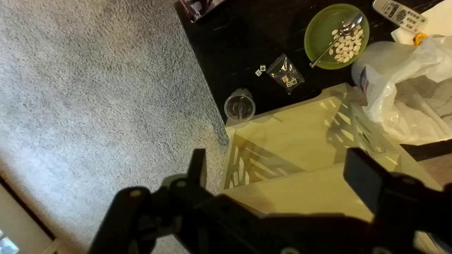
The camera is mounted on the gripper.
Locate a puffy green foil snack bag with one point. Puffy green foil snack bag not visible.
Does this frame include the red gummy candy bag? No.
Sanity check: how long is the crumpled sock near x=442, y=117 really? Not found.
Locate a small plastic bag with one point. x=286, y=74
